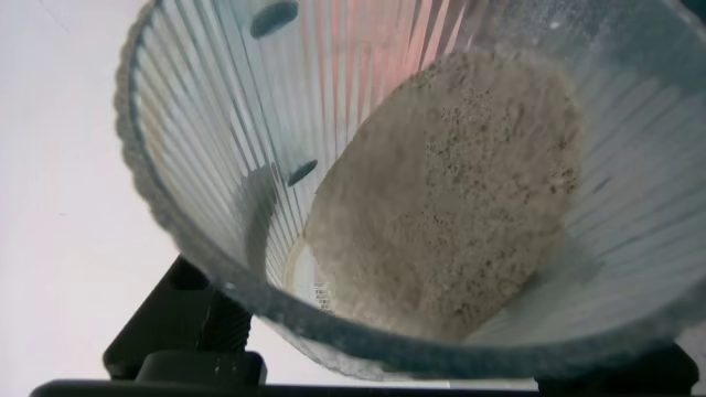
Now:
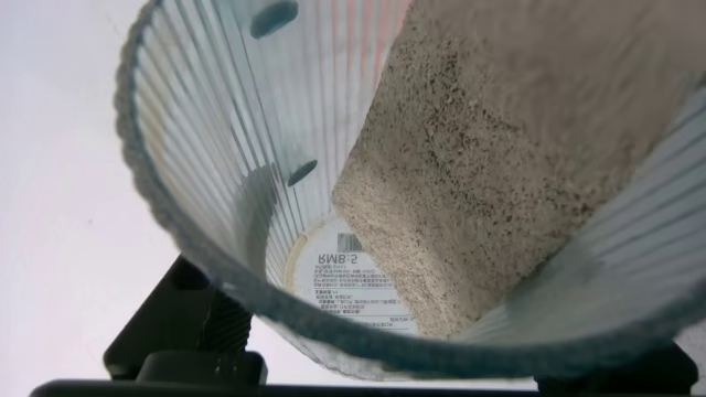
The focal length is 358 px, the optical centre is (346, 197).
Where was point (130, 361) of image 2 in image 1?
on the gripper
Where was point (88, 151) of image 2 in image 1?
out of view
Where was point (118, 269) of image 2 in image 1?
out of view
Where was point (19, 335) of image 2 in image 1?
out of view
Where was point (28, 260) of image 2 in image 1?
out of view
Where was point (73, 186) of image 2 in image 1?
out of view
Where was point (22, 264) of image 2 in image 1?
out of view
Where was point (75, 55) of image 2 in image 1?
out of view
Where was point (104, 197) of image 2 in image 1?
out of view
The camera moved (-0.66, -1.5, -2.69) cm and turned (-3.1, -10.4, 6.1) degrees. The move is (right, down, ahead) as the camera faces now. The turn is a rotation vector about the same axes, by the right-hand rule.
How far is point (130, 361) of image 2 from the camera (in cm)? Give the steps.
Match in image 1: it moves with the camera, so can't triangulate
Depth by eye ~ 6.6 cm
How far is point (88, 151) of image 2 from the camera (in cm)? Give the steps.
Match in image 1: out of view, so can't triangulate
Depth by eye ~ 31.6 cm
